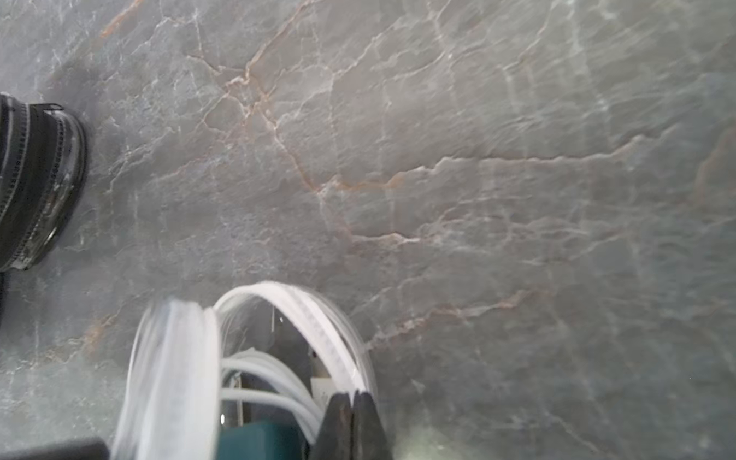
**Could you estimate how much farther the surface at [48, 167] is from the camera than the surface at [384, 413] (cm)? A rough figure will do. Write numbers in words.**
seven centimetres

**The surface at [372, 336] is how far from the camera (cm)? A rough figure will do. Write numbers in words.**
twelve centimetres

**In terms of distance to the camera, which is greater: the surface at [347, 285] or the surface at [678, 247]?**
the surface at [347, 285]

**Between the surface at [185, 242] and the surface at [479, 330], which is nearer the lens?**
the surface at [479, 330]

